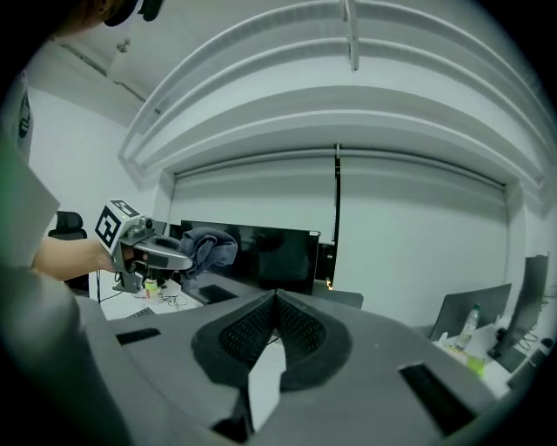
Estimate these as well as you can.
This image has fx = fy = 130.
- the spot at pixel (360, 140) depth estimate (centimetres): 62
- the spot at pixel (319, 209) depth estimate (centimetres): 76
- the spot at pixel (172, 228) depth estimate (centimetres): 136
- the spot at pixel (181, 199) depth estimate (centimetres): 126
